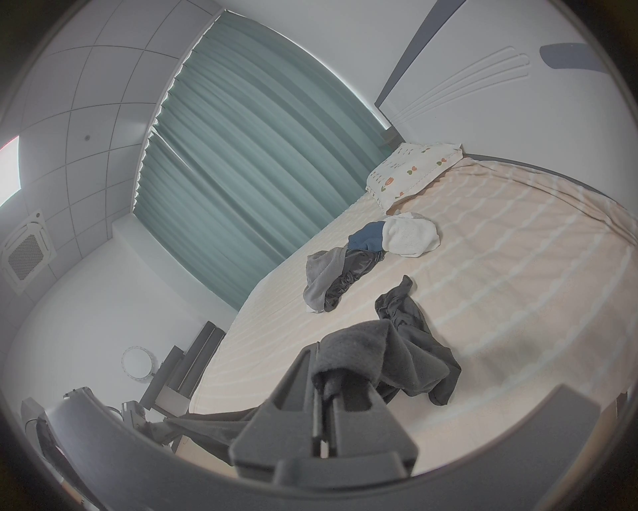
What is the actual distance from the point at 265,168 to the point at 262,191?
0.23 metres

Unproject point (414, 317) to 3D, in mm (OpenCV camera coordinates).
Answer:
(183, 118, 290)

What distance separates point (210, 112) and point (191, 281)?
2519mm

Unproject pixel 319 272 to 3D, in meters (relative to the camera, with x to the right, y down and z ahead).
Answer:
(0.003, 0.057, 0.566)

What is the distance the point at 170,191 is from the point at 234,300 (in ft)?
6.52

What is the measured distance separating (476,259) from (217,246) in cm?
256.8

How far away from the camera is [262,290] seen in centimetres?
151.6

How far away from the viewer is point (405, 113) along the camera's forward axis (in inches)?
26.24

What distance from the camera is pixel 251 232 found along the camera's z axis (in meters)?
1.98

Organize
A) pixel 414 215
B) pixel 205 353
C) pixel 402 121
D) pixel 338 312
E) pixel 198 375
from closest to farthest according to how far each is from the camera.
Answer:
pixel 414 215 < pixel 338 312 < pixel 402 121 < pixel 198 375 < pixel 205 353

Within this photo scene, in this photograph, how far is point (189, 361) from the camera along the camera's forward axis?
1837 mm

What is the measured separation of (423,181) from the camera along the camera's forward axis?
594mm

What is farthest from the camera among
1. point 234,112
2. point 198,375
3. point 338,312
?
point 198,375

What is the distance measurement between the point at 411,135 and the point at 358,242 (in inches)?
32.53

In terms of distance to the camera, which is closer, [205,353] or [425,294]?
[425,294]

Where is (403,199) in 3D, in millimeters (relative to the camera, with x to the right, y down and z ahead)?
(354, -235, 651)

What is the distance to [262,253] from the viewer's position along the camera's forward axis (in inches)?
83.28

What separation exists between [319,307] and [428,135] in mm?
931

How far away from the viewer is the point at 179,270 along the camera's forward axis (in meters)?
2.42

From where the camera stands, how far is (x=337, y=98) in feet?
3.78

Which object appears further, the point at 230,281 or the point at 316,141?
the point at 230,281

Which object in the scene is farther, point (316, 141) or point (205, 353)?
point (205, 353)

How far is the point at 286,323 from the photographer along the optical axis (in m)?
0.71
